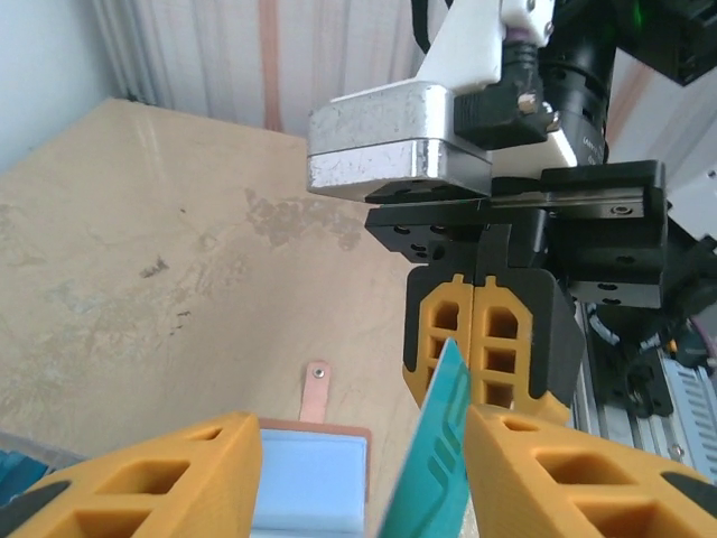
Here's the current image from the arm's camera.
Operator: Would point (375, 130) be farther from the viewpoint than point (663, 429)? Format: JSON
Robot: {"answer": false}
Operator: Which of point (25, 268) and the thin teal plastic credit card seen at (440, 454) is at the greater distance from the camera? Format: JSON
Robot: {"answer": "point (25, 268)"}
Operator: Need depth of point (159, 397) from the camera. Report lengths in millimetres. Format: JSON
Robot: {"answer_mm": 382}
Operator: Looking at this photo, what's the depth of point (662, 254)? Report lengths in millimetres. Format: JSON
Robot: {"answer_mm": 141}
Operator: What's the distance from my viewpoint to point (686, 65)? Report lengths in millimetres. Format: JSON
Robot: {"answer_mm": 178}
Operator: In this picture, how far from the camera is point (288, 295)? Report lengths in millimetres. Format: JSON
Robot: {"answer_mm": 472}
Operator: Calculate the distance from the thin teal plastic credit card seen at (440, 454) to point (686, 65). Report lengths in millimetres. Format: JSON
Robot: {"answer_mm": 184}
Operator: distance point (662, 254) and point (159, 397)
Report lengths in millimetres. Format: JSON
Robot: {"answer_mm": 382}
